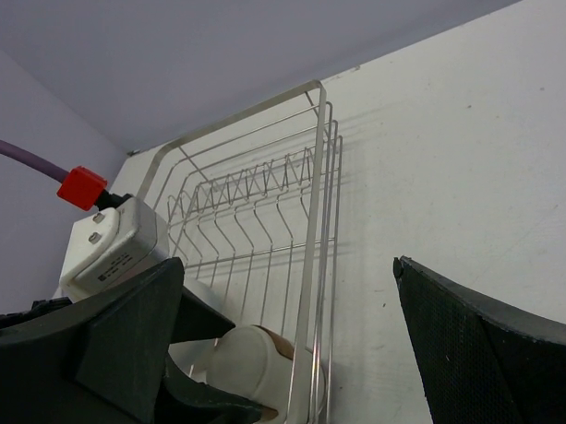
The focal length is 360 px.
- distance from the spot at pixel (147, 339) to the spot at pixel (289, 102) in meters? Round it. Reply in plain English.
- That's roughly 0.62 metres.
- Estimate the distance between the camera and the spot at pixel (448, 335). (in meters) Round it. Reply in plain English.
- About 0.10 metres.
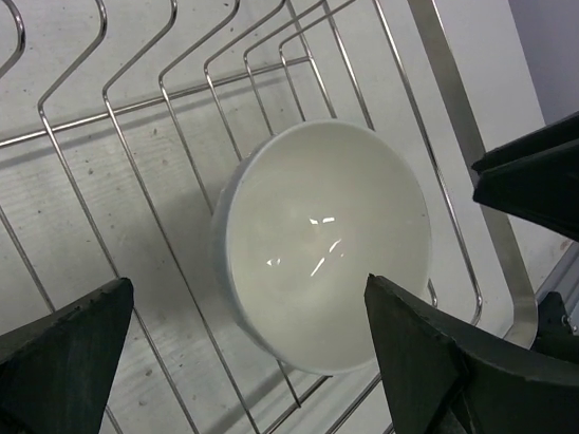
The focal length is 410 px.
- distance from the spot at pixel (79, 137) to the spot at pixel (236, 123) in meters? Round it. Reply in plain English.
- That's roughly 0.10 metres.
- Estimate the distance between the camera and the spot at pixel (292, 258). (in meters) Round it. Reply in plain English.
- About 0.23 metres.
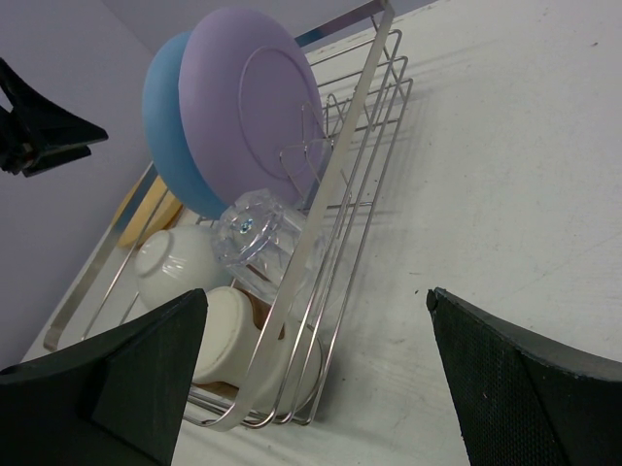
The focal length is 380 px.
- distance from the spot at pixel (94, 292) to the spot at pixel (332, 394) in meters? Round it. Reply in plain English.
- That's roughly 0.53 metres.
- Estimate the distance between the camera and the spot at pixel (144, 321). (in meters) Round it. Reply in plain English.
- About 0.10 metres.
